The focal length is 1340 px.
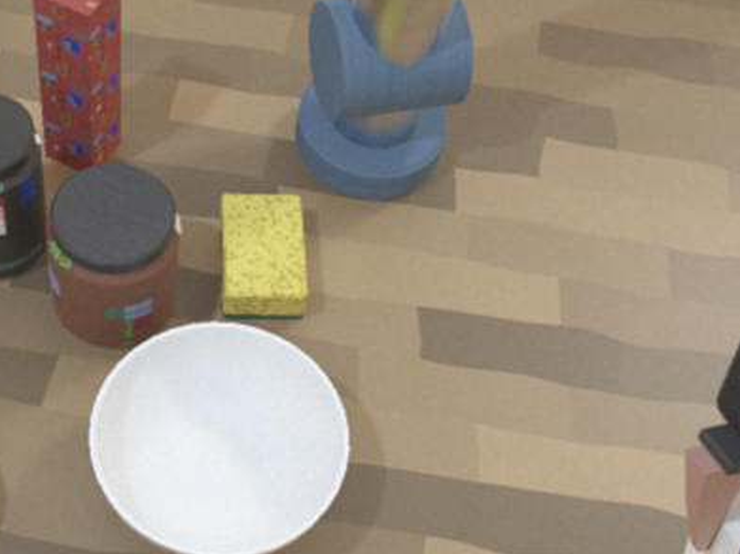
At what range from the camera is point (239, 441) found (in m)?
0.900

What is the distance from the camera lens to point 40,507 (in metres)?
0.856

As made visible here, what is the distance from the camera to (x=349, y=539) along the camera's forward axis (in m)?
0.879

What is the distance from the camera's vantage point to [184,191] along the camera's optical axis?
1.011 meters

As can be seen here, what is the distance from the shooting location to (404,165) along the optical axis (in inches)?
39.85

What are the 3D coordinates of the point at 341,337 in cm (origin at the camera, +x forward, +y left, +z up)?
(96.2, 2.1, -4.3)

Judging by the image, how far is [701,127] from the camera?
1.125 m

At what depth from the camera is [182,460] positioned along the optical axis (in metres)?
0.886

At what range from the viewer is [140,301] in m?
0.883
